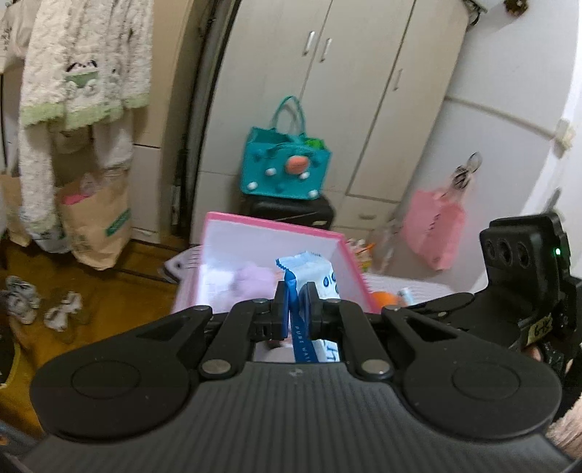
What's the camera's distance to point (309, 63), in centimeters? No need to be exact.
89
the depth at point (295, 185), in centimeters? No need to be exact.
96
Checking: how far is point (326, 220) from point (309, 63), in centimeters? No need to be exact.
61
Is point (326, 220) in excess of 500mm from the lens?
Yes.
